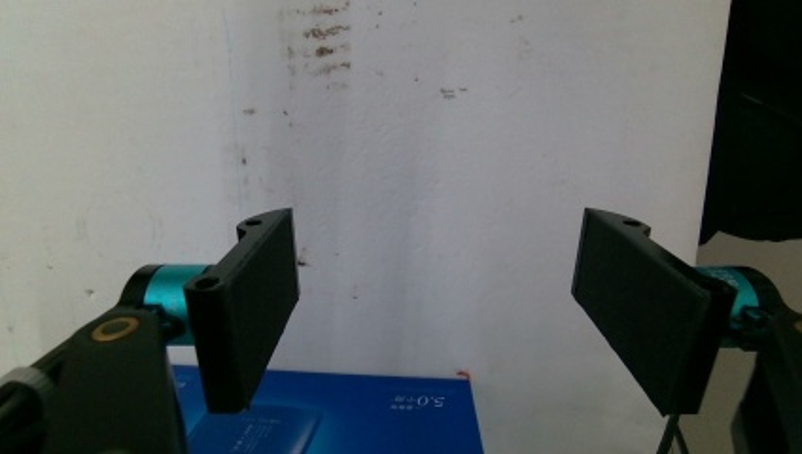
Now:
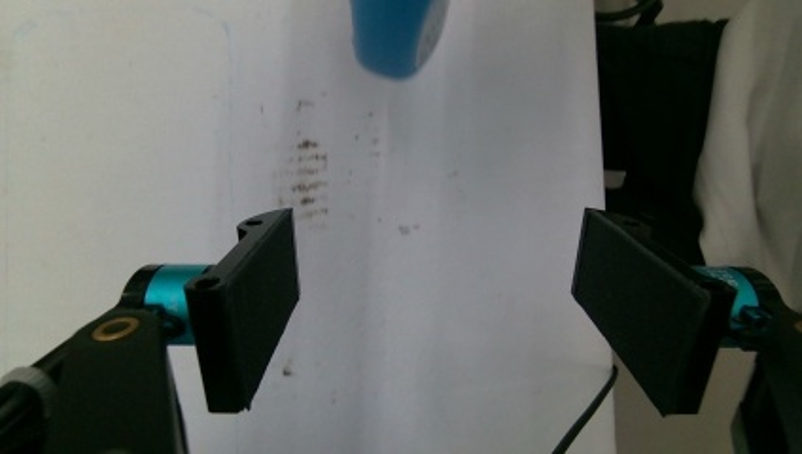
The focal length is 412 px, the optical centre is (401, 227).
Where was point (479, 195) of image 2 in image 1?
[549, 46]
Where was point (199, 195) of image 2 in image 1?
[184, 41]
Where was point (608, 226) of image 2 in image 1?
on the gripper
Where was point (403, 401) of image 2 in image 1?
[435, 301]
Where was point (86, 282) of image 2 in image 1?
[61, 150]
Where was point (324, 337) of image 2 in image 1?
[343, 224]
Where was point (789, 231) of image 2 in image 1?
out of view
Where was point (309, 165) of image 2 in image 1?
[326, 3]
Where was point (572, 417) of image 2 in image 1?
hidden
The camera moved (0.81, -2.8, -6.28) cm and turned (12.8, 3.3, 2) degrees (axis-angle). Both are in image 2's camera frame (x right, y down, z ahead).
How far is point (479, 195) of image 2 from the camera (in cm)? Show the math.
In image 1: (549, 46)
Lens distortion: small
Without the rotation = (549, 46) rotated by (-12.8, -3.3, -2) degrees = (509, 146)
Disparity in y = 146 - 195 = -49 px
Pixels from centre = 146 - 227 = -81 px
Depth = (focal length × move down - pixels from centre × move ahead) / disparity = (412 × (-2.8) - (-81) × (-6.28)) / (-49) = (-1153.6 - 508.68) / (-49) = -1662.28 / (-49) = 33.9 cm
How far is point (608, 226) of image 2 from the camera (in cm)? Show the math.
In image 1: it moves with the camera, so can't triangulate
Depth by eye ≈ 10.1 cm
